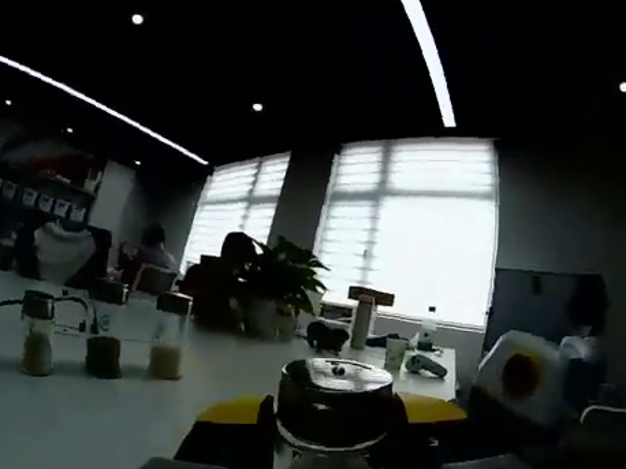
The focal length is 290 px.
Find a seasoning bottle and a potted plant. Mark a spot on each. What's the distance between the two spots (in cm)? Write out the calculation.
Seasoning bottle: pixel (175, 305), depth ≈ 34.8 cm
Potted plant: pixel (280, 280), depth ≈ 98.9 cm
Offset across the image ≈ 3.1 cm
Depth offset = 98.9 - 34.8 = 64.1 cm
Distance = sqrt(offset across the image^2 + depth offset^2) = sqrt(3.1^2 + 64.1^2) = 64.2 cm
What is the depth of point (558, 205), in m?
1.828
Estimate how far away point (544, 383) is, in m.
0.117
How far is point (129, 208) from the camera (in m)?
4.045
